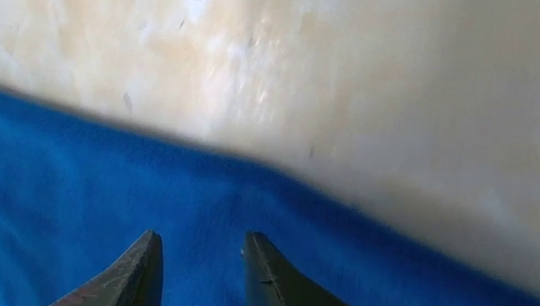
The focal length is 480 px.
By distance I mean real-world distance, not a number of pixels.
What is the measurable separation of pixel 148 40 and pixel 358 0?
8.2 centimetres

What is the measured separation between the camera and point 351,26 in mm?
141

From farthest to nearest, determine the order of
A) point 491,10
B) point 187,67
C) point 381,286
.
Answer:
1. point 187,67
2. point 381,286
3. point 491,10

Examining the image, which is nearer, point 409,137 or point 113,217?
point 409,137

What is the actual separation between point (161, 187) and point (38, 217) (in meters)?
0.096

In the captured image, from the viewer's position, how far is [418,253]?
0.144 m

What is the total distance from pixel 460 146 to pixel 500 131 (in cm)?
1.0

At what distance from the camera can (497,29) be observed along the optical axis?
12.3 cm

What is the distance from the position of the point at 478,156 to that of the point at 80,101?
0.160 metres

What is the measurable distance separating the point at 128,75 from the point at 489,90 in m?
0.129

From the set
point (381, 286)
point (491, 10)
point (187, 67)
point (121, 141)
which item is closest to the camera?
point (491, 10)

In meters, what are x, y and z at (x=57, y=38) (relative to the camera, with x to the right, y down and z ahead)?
(-0.095, -0.051, 0.207)

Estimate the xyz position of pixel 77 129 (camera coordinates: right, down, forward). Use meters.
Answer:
(-0.087, -0.011, 0.209)

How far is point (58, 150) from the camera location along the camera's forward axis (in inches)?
8.62

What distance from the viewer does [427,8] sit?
0.426 ft

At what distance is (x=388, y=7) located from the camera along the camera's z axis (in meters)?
0.135

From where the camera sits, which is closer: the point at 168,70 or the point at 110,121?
the point at 168,70

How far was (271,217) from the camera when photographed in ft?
0.537

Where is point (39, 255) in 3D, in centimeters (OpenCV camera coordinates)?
(-12.7, 5.6, 24.9)

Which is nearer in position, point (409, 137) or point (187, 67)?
point (409, 137)

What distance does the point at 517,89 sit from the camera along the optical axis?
0.124m

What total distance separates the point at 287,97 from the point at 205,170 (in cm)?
4.3

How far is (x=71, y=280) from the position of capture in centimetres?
23.8
